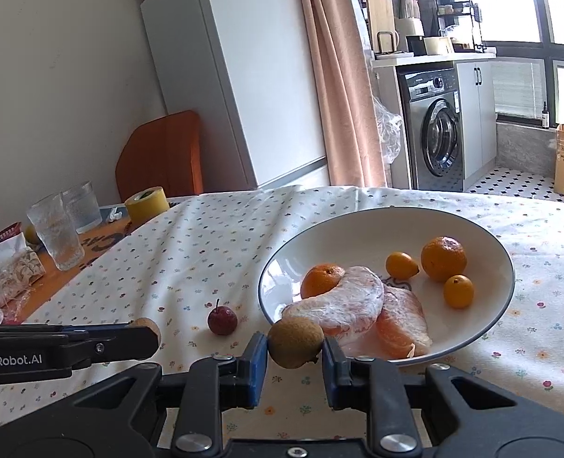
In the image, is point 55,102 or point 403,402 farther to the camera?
point 55,102

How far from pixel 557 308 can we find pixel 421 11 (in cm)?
281.1

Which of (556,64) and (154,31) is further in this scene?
(556,64)

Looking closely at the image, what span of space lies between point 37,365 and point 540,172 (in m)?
2.876

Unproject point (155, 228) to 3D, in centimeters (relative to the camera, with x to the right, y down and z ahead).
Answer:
(-21.1, -0.4, 55.3)

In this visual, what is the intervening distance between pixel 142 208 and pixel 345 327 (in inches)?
19.63

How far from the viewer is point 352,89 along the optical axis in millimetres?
1205

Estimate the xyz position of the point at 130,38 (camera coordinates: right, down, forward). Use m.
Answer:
(-0.638, -0.815, 1.211)

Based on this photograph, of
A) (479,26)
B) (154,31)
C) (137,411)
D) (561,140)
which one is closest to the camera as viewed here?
(137,411)

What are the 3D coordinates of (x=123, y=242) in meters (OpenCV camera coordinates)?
(-0.256, 0.018, 0.523)

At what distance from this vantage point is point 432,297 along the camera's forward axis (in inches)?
10.34

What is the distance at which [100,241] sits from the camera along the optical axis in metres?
0.608

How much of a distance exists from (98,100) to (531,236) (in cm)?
145.3

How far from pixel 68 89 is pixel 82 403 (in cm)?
144.7

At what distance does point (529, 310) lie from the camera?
22.1 centimetres

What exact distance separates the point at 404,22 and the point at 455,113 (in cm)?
64.2

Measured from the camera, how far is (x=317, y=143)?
1249mm

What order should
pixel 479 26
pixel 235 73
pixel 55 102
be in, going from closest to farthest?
pixel 235 73 < pixel 55 102 < pixel 479 26

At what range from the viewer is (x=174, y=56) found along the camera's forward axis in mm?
1152

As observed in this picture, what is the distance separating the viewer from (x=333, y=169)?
50.61 inches

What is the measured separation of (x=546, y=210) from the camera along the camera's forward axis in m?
0.345

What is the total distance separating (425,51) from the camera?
5.336ft

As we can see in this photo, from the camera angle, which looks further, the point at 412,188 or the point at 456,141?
the point at 456,141
